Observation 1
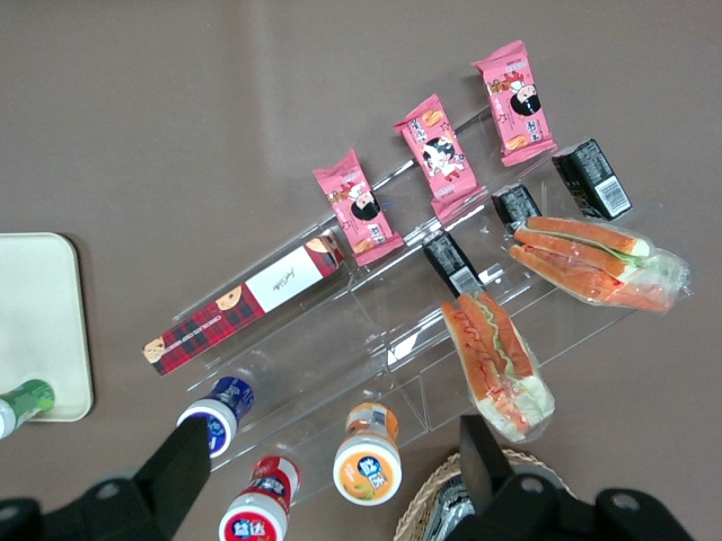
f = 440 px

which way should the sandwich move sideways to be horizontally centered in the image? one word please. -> Left.
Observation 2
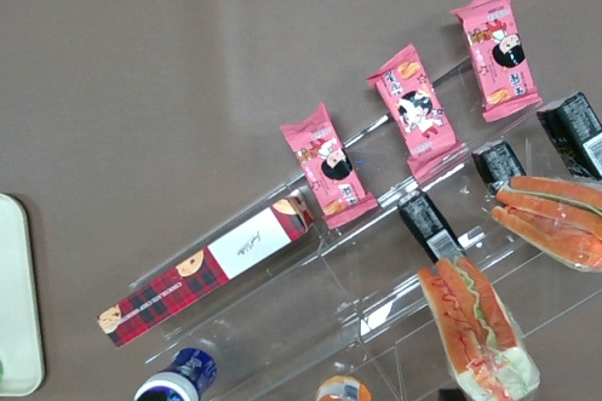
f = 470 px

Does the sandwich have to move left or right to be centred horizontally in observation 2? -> Left.
